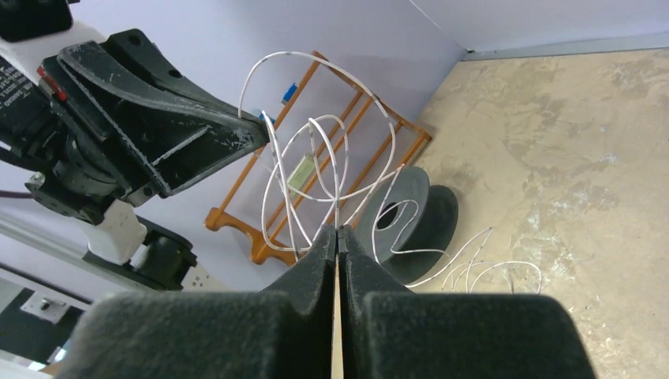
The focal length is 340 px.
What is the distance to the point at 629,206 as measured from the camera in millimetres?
327

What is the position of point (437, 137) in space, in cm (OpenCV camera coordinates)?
(20.7, -12.3, 73.7)

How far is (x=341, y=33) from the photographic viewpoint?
2.797ft

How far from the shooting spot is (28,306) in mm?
1186

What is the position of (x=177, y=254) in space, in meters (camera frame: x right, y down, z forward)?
(-0.259, 0.094, 0.542)

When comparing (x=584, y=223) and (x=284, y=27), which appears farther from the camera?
(x=284, y=27)

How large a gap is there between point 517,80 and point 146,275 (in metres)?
0.686

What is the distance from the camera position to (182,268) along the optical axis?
55.4 centimetres

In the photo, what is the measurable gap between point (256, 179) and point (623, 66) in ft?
2.566

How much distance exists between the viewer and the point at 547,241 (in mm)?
382

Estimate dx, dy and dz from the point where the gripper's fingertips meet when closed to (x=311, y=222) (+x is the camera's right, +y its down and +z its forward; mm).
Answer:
(-81, 60, 805)

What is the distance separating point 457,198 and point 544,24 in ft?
1.065

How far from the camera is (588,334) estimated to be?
0.298 metres

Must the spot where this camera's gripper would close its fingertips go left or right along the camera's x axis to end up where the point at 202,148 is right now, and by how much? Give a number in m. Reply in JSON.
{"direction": "left", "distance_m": 0.083}

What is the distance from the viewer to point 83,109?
195 mm

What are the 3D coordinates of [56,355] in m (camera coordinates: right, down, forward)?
(-1.001, 0.564, 1.191)

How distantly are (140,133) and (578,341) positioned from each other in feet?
0.773

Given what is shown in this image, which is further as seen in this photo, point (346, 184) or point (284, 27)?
point (346, 184)

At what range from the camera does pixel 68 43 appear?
212mm

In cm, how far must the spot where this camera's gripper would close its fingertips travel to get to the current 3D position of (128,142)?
14.6

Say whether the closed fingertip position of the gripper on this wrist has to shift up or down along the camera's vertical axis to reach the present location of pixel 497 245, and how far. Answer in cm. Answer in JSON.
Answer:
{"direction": "down", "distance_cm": 5.0}

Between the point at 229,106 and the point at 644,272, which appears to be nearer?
the point at 229,106

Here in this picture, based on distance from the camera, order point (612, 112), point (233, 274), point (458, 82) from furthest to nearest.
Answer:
point (233, 274) > point (458, 82) > point (612, 112)

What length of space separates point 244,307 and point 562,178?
46.8cm

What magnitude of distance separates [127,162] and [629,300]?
0.403 meters

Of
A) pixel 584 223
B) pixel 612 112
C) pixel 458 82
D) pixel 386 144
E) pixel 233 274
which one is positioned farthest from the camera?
pixel 233 274

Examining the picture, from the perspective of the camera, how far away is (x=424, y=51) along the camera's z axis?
35.15 inches
